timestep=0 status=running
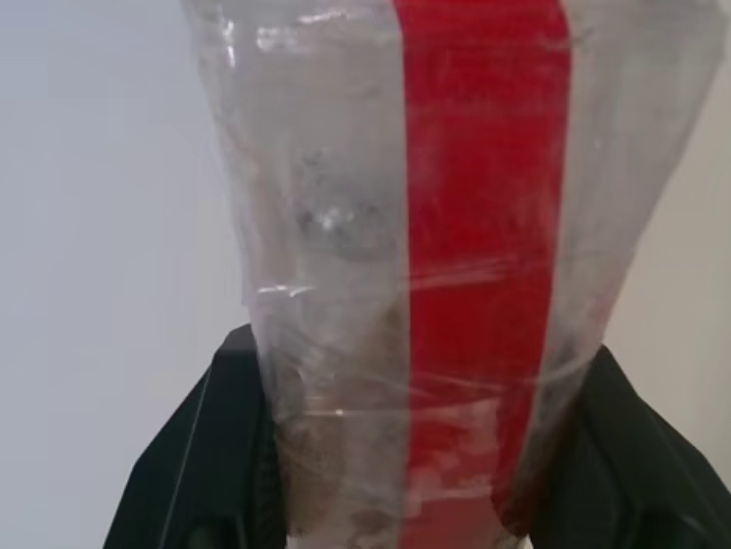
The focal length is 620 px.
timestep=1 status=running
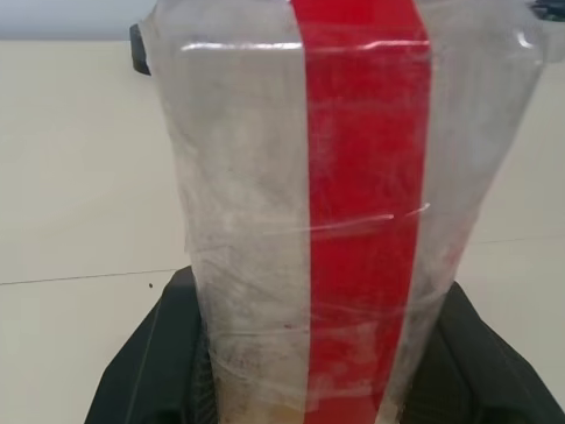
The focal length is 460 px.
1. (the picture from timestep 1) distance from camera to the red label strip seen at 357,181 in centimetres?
5.8cm
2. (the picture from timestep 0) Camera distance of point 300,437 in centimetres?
6.8cm
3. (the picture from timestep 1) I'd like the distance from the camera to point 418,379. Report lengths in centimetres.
6.6cm
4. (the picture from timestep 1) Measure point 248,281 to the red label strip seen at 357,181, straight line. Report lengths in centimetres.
1.9cm
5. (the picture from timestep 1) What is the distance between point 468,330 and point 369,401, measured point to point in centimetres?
1.7cm
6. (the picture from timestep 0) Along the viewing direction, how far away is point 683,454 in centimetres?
6.6cm
